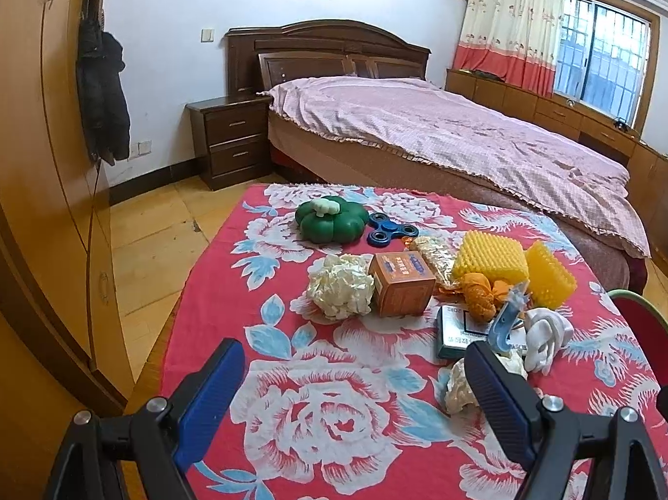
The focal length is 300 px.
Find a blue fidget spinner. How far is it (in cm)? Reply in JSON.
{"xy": [385, 230], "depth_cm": 39.0}
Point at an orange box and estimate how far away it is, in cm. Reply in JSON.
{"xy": [404, 279], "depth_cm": 26.2}
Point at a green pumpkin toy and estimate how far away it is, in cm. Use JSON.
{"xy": [328, 220], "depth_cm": 36.3}
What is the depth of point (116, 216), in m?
1.357
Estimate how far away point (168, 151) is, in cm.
156.5
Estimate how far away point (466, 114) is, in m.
1.677
